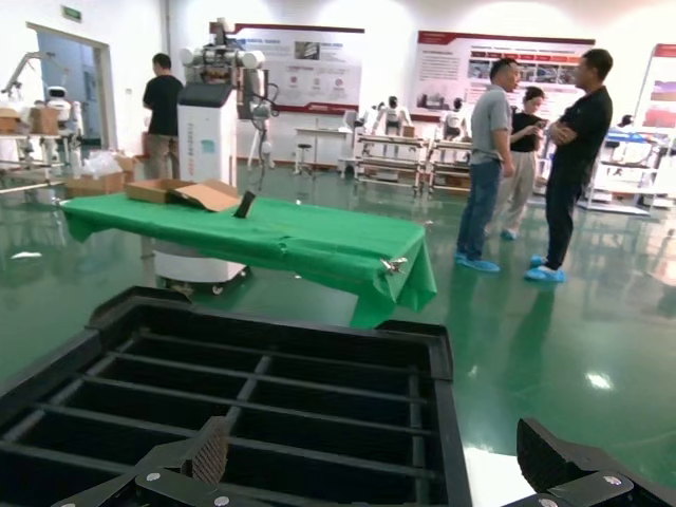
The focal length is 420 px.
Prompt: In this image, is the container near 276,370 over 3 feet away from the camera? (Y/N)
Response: N

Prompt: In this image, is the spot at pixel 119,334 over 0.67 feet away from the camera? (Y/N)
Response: Y

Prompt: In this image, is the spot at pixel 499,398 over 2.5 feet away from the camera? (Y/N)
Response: Y

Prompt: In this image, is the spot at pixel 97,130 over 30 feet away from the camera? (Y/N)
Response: N

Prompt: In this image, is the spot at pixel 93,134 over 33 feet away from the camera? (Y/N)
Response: N

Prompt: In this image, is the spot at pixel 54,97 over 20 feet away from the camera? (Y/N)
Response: N

